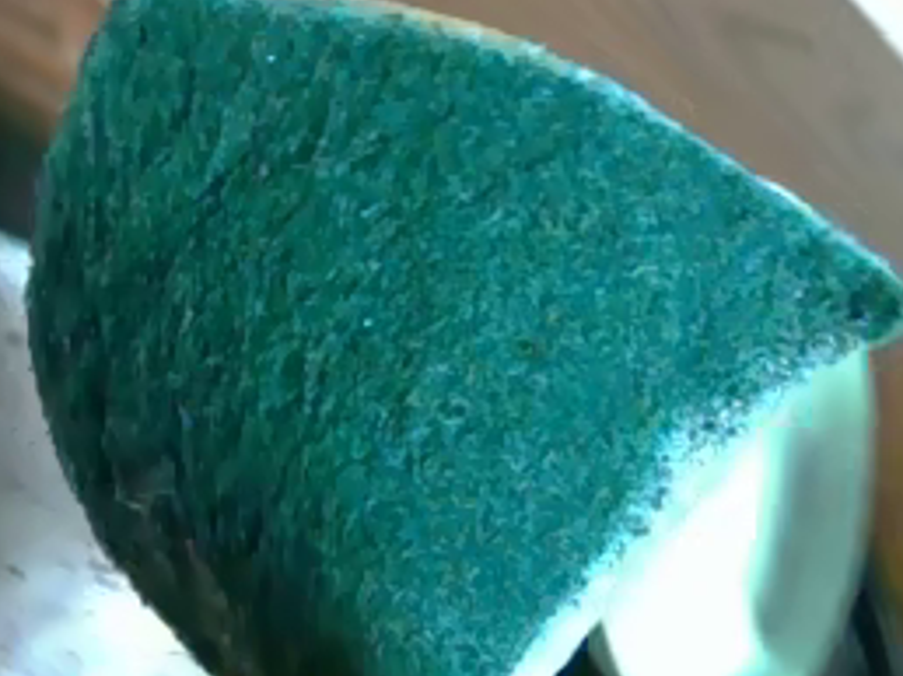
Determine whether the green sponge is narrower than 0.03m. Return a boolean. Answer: False
